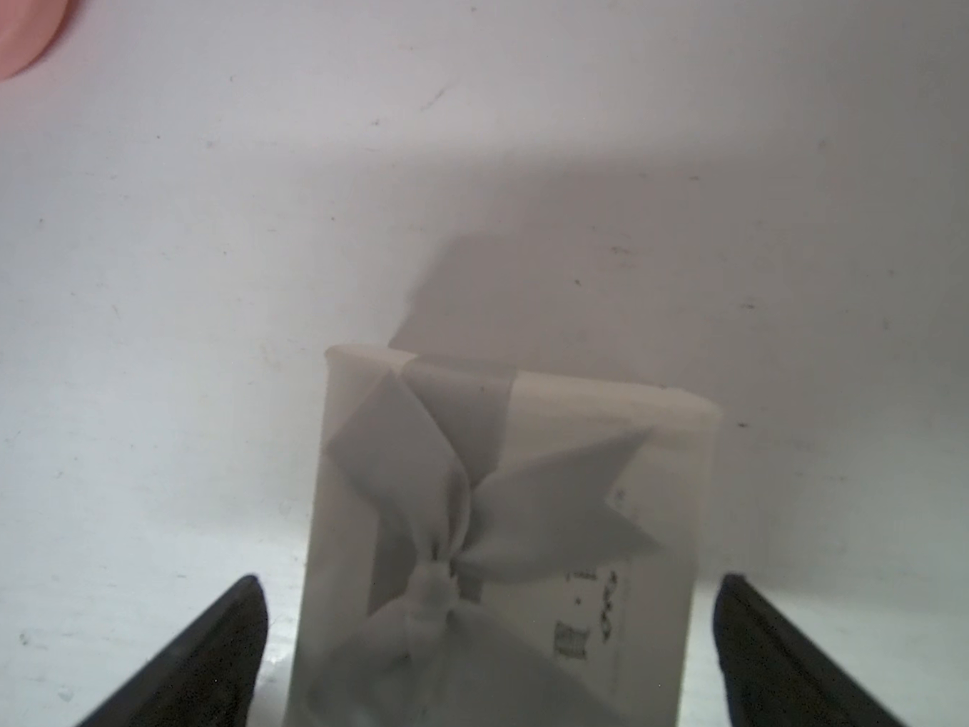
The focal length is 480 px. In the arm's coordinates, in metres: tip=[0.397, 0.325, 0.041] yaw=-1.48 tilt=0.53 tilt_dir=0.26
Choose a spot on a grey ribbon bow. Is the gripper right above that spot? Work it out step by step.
Grey ribbon bow: pixel (439, 555)
Spot straight below the gripper: (493, 601)
Error right in the picture ≈ -0.008 m
Error up in the picture ≈ 0.013 m
Picture right, in the arm's axes = (cos(yaw), sin(yaw)) = (cos(-1.48), sin(-1.48)) = (0.091, -0.996)
Picture up, in the arm's axes = (-sin(yaw), cos(yaw)) = (0.996, 0.091)
Move = error right × picture right + error up × picture up = -0.008 × (0.091, -0.996) + 0.013 × (0.996, 0.091) = (0.012, 0.009) m
Target = tip + move = (0.397, 0.325) + (0.012, 0.009) = (0.409, 0.334) m
Distance to move = √(0.012² + 0.009²) = 0.015 m
Lined up (within 0.02 m)? 0.015 < 0.02, so yes
